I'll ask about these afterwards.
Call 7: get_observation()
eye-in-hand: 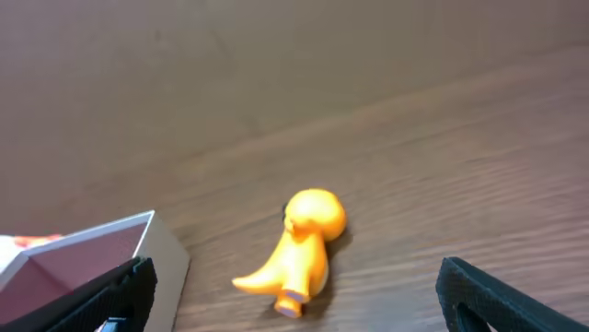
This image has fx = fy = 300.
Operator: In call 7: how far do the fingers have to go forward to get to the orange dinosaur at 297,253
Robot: Roughly 14.5 centimetres
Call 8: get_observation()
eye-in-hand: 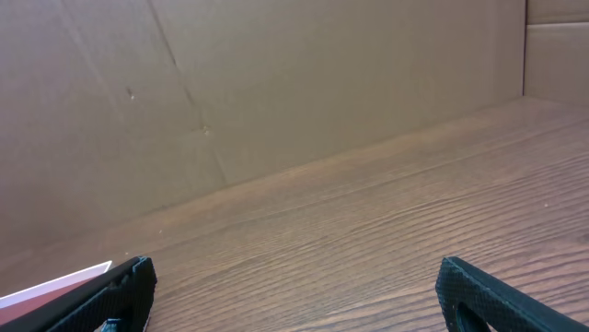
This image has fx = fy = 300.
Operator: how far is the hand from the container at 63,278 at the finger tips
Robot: Roughly 36.7 centimetres
